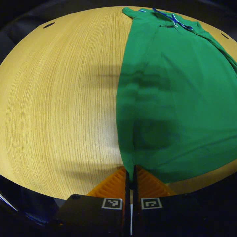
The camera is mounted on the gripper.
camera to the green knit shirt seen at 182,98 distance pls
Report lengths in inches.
5.2in.
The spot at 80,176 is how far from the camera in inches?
5.0in.
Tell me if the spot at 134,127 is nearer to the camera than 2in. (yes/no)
No.
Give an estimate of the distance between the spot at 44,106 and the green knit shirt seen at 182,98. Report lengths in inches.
8.4in.
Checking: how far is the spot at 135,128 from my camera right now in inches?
5.2in.
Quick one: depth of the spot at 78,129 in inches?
5.3in.
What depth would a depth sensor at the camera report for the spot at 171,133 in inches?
4.9in.
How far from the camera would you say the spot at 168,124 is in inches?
5.0in.
